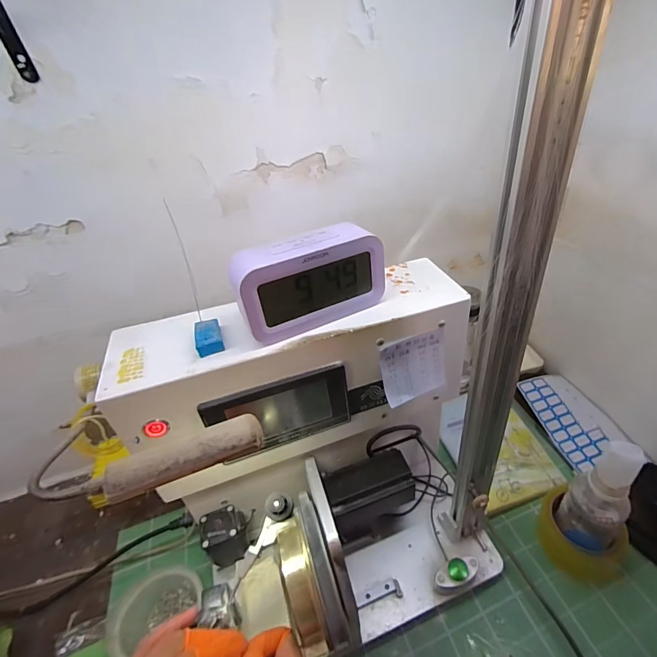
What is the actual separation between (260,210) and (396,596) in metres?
0.53

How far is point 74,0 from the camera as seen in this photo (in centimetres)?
39.1

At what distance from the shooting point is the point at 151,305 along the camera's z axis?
565 millimetres

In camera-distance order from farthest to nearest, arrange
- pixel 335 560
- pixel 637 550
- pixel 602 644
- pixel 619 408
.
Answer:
pixel 619 408 → pixel 637 550 → pixel 602 644 → pixel 335 560

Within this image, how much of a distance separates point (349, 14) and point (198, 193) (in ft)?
0.93

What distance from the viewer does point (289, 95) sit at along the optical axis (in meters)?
0.48

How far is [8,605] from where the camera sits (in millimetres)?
536

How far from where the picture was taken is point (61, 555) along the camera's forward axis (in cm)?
58.2

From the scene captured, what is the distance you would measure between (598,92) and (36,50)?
0.68 m

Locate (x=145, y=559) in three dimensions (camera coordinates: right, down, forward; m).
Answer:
(-0.244, 0.315, 0.562)

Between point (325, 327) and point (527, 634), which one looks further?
point (527, 634)

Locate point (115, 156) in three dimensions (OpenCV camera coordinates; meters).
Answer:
(-0.243, -0.201, 0.466)

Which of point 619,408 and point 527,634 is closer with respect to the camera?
point 527,634

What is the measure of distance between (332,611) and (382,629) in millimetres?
163

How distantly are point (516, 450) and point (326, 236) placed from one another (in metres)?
0.48

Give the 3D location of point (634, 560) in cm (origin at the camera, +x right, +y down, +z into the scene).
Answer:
(39.7, 30.0, 45.8)

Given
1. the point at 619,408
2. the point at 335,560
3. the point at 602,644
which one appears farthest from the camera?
the point at 619,408

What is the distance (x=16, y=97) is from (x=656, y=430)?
3.018 feet

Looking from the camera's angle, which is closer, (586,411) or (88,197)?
(88,197)

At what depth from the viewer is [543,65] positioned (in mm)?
181

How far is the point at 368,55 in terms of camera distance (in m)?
0.47

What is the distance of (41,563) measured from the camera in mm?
577

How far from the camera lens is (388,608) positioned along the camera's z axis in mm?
451
